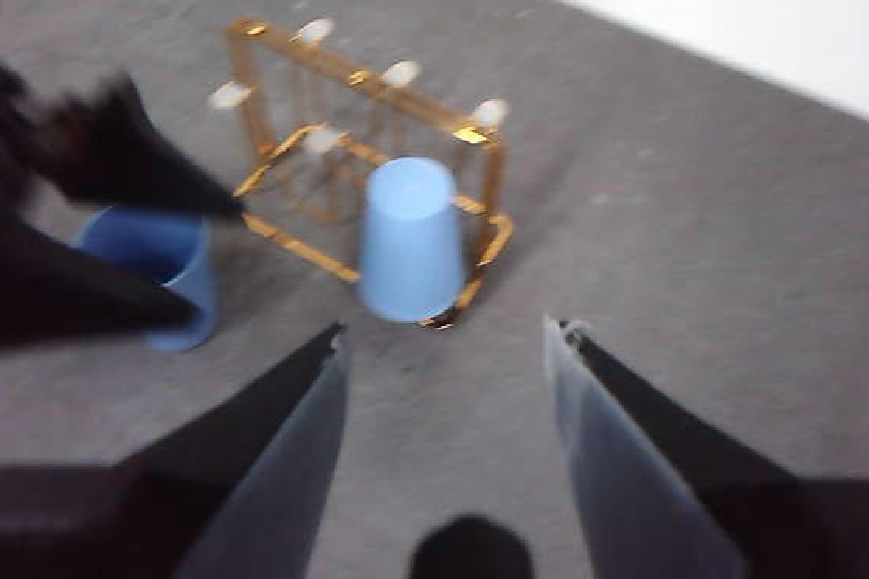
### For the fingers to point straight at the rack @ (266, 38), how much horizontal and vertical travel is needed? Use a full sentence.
In the plane perpendicular to the gripper's axis, the tool must move to align with the rack @ (266, 38) by 0.142 meters left and 0.000 meters up.

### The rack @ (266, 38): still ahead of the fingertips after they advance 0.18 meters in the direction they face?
Yep.

